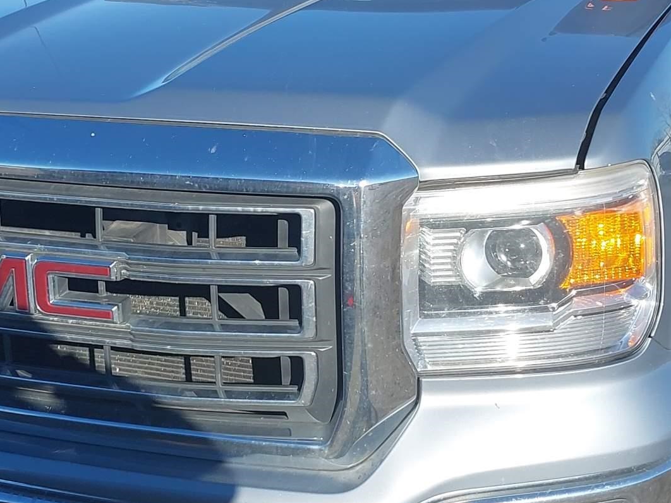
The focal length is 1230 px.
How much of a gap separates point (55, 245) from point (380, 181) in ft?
1.77

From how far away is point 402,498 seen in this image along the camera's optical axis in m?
1.81

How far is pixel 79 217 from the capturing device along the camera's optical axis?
6.36 feet

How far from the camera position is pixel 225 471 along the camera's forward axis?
189cm

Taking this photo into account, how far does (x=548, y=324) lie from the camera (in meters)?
1.88

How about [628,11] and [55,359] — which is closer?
[55,359]

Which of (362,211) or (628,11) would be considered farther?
(628,11)

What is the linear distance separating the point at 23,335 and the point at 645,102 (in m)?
1.07

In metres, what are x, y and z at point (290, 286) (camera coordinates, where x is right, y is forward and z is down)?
(-0.07, 1.86, 0.05)

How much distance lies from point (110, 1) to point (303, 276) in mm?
1105

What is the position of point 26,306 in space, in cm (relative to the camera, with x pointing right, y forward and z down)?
(-50, 196, 9)

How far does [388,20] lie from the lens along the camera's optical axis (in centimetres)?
235

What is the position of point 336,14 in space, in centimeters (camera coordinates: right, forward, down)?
(0, 241, -47)

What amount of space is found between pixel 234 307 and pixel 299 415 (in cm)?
19

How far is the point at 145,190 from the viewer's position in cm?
184

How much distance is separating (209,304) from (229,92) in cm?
34

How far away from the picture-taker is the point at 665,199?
1949 millimetres

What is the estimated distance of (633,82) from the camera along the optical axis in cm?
204

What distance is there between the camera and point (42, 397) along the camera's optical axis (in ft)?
6.72

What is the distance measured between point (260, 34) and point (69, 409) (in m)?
0.76

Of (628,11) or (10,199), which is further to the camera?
(628,11)
